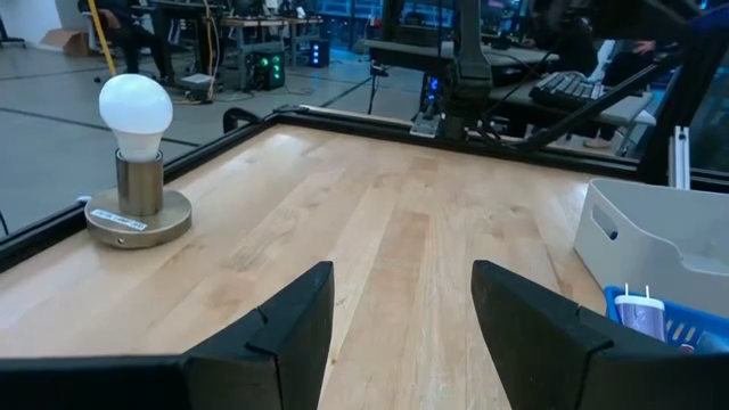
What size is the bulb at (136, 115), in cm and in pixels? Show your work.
Actual size ≈ 7.9 cm
Edges: (136, 74), (136, 161)
Size in the image = 161 - 74 = 87 px
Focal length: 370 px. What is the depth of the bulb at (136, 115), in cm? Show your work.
Depth = focal length * actual size / size in the image = 370 * 7.9 / 87 = 33.6 cm
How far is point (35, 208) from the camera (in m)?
1.924
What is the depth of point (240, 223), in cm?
42.6
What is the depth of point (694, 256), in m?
0.445
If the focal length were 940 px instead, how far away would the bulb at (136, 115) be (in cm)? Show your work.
Depth = focal length * actual size / size in the image = 940 * 7.9 / 87 = 85.4 cm
